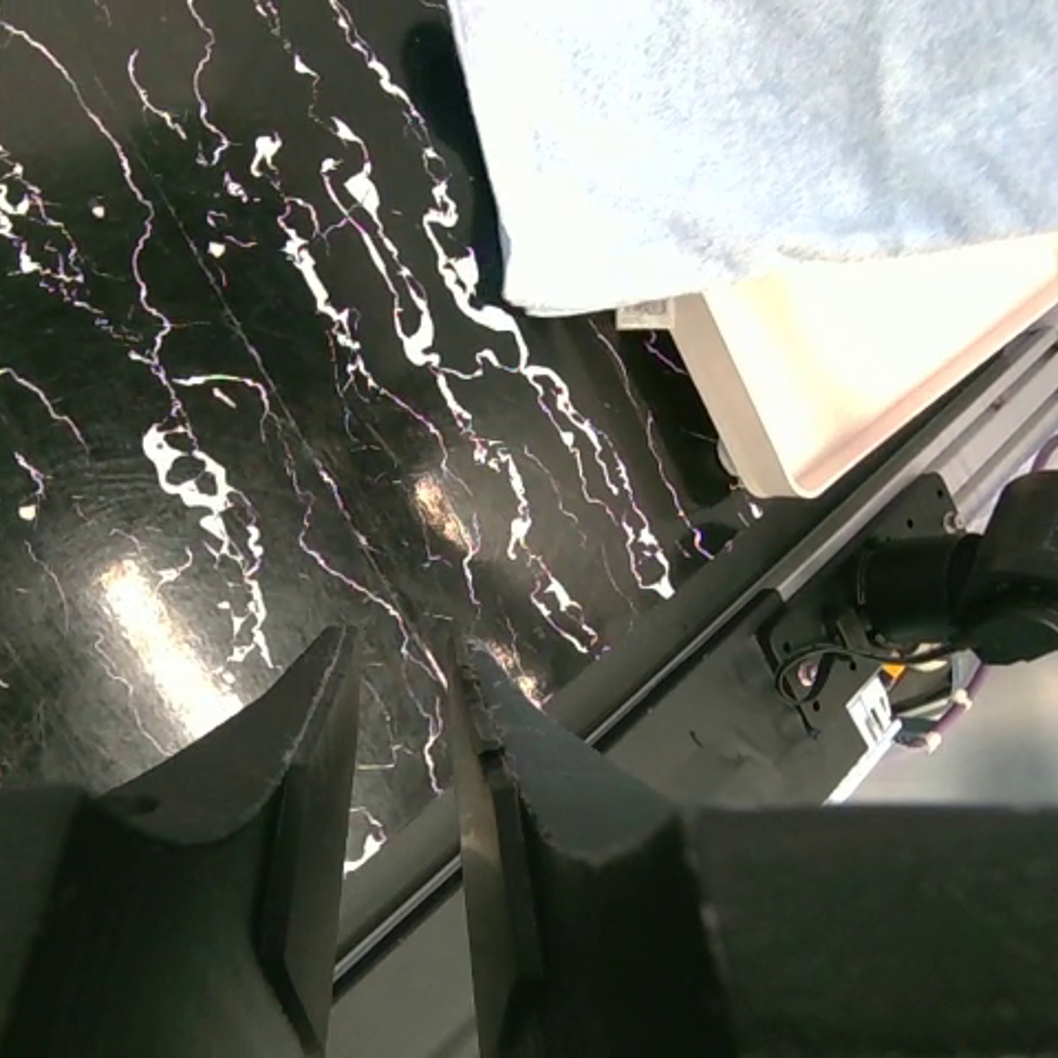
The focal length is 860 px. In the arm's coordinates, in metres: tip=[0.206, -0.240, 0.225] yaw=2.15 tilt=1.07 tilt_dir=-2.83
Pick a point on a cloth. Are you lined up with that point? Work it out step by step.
Cloth: pixel (682, 144)
Going straight down, the gripper lands at: (160, 652)
Offset right in the picture ≈ 0.207 m
Offset up in the picture ≈ 0.235 m
Picture right, in the arm's axes = (cos(yaw), sin(yaw)) = (cos(2.15), sin(2.15)) = (-0.547, 0.837)
Picture up, in the arm's axes = (-sin(yaw), cos(yaw)) = (-0.837, -0.547)
Move = offset right × picture right + offset up × picture up = 0.207 × (-0.547, 0.837) + 0.235 × (-0.837, -0.547) = (-0.310, 0.045) m
New position = tip + move = (0.206, -0.240) + (-0.310, 0.045) = (-0.104, -0.195) m
Distance to move = √((-0.310)² + 0.045²) = 0.313 m
Lined up (within 0.02 m)? 0.313 ≥ 0.02, so no
